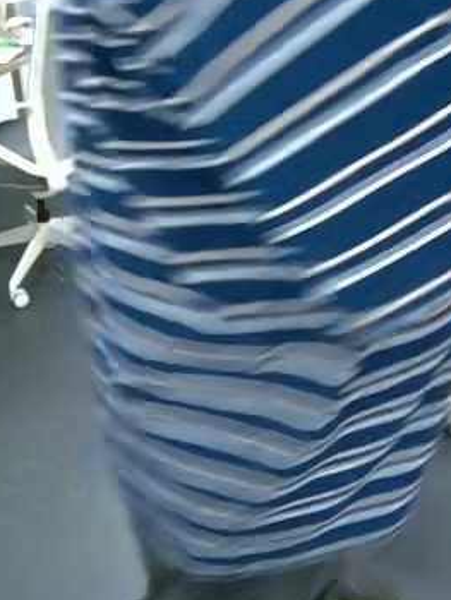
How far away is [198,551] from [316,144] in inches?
14.32

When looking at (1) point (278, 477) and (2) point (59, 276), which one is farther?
(2) point (59, 276)

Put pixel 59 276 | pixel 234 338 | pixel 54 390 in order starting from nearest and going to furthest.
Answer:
pixel 234 338 → pixel 54 390 → pixel 59 276

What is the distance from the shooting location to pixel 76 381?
1.944 meters

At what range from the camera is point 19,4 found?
2993mm

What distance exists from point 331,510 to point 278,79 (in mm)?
359

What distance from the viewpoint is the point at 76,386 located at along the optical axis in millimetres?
1929

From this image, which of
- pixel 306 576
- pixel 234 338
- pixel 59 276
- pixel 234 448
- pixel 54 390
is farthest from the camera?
pixel 59 276

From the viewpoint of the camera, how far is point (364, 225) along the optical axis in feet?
0.986

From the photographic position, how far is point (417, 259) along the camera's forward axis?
0.303 meters

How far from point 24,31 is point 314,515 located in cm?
264.6

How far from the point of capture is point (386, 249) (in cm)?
30.3

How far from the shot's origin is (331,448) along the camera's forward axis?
1.605ft

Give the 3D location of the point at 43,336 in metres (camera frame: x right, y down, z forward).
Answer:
(-0.586, 0.119, 2.132)

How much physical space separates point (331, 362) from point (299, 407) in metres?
0.039

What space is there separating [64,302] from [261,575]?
73.15 inches

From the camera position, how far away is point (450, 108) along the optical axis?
29.8 cm

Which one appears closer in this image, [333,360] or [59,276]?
[333,360]

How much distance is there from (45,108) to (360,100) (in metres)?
1.882

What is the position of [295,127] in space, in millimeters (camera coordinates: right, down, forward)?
(29, -73, 296)

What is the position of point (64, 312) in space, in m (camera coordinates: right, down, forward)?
(-0.549, 0.044, 2.262)

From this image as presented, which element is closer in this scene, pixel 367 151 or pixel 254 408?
pixel 367 151

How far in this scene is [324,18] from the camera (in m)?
0.284
